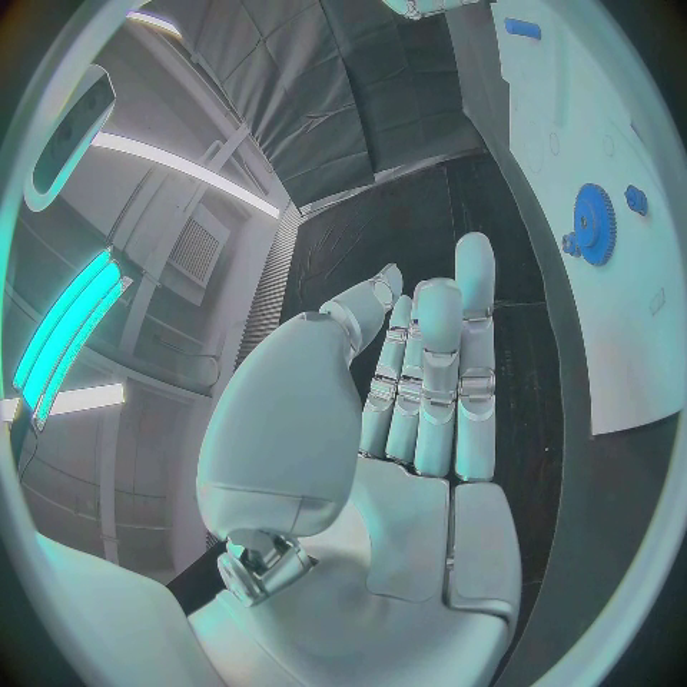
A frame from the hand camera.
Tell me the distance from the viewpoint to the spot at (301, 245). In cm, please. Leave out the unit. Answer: 131.5
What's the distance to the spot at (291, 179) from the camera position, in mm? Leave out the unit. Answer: 1179
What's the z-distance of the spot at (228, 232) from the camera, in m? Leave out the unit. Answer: 2.142
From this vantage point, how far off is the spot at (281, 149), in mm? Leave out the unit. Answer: 979
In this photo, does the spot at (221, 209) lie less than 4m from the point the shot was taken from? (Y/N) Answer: Y.
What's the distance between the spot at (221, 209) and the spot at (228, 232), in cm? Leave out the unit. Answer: 26.8
